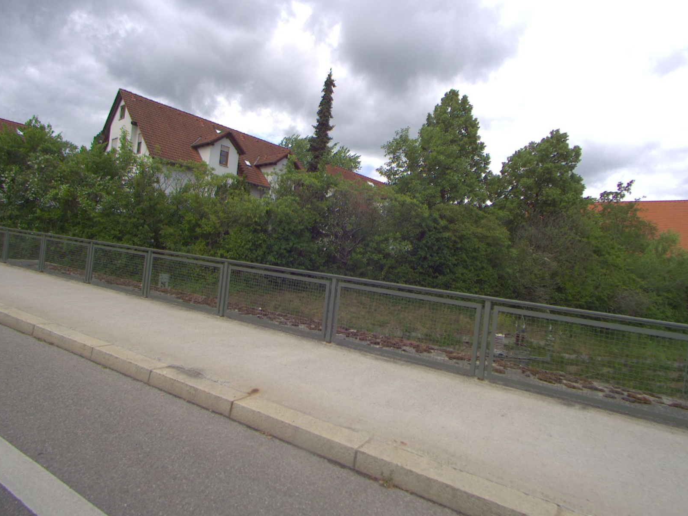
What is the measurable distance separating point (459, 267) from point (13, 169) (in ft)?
72.4

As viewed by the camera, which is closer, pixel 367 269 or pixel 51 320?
pixel 51 320

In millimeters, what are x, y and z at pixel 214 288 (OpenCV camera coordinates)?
(-6430, 1450, 20975)

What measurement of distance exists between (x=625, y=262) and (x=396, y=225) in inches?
667

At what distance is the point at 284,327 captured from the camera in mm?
8093

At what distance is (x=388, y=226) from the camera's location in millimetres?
23443

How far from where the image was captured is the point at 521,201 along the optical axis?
3060cm

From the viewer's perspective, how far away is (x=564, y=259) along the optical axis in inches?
1033

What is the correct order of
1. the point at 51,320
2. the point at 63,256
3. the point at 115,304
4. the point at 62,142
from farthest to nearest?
the point at 62,142
the point at 63,256
the point at 115,304
the point at 51,320

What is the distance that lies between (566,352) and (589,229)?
809 cm

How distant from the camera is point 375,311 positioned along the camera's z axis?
22.9 metres

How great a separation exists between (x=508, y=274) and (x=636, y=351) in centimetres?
963

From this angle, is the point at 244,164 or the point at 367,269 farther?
the point at 244,164

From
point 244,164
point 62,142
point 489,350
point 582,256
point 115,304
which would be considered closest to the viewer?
point 489,350

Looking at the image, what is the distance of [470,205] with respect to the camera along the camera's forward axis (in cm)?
2593

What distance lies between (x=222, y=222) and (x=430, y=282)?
38.2ft

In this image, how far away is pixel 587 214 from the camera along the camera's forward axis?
31.5 meters

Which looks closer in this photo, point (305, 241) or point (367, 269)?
point (305, 241)

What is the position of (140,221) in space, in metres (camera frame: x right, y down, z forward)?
(-9.29, -1.60, 19.38)

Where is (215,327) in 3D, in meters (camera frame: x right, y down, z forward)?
(-2.24, 1.17, 7.36)

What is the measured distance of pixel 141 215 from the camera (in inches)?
782

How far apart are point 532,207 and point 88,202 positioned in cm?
2898

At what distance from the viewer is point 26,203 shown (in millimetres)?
20248
